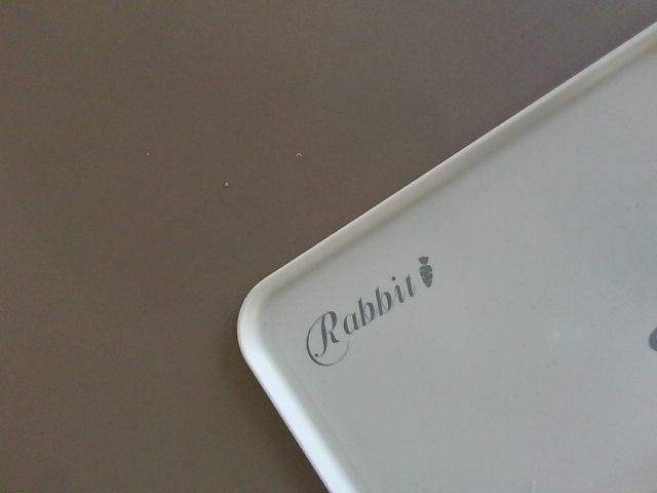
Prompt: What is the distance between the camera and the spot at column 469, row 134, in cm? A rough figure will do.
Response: 26 cm

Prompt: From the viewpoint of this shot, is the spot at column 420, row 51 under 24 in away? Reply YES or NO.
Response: YES

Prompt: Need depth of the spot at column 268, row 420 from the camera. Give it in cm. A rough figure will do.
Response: 28 cm

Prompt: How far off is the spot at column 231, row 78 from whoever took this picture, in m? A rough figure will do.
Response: 0.27 m

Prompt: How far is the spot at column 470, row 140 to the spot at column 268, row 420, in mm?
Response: 199 mm

